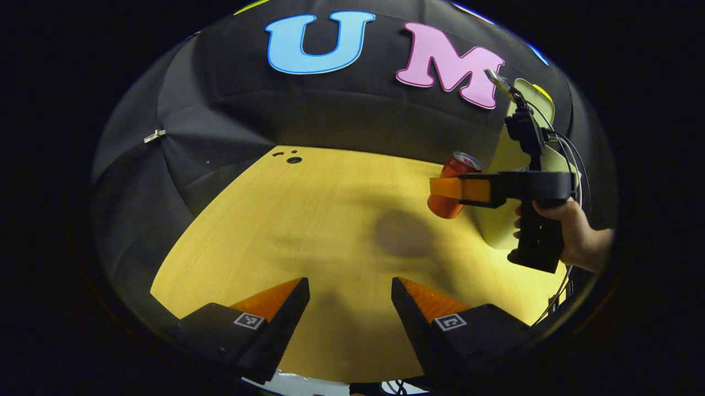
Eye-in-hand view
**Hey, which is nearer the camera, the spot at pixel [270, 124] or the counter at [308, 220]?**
the counter at [308, 220]

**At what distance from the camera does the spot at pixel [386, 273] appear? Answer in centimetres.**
27.6 centimetres

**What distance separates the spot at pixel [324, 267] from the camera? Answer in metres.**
0.277 metres

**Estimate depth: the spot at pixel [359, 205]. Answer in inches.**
16.5 inches

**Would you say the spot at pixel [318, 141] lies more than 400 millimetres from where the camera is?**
yes

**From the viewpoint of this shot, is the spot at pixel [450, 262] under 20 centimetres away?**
no

